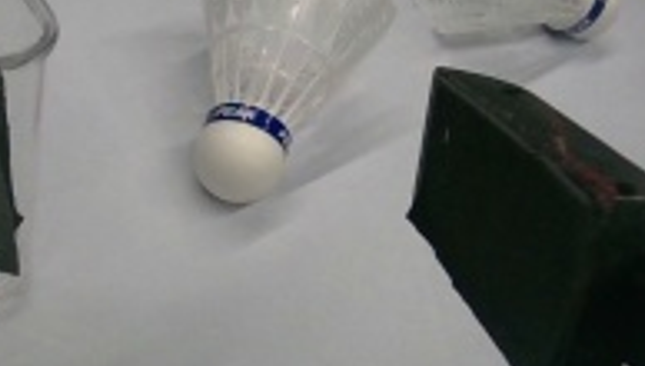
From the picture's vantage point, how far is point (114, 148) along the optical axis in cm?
21.0

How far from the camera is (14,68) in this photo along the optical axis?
4.13 inches

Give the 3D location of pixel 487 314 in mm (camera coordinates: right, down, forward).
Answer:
(20, 17, 99)

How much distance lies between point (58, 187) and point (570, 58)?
22.7 centimetres

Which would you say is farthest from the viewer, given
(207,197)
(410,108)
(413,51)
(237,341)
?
(413,51)

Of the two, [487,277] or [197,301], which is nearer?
[487,277]

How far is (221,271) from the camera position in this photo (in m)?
0.194

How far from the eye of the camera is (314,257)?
0.208 meters

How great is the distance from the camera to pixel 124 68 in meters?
0.235

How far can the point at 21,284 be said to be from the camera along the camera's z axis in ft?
0.557

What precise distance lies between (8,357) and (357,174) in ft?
0.403

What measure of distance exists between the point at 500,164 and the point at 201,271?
0.114 m

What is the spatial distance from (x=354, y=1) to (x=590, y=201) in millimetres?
147

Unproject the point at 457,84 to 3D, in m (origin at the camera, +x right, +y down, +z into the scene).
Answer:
(0.018, -0.014, 0.105)

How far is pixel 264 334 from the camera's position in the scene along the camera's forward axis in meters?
0.186

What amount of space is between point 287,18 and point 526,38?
0.153m

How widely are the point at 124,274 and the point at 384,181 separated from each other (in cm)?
9.3

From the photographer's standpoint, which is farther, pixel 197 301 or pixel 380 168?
pixel 380 168

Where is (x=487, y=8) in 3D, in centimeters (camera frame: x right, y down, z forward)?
(6.8, -7.4, 32.3)

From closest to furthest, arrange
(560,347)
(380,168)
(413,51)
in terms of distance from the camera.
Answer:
1. (560,347)
2. (380,168)
3. (413,51)

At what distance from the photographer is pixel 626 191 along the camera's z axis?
0.278ft

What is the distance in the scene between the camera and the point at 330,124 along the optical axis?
0.249 metres

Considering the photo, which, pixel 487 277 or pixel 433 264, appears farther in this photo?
pixel 433 264
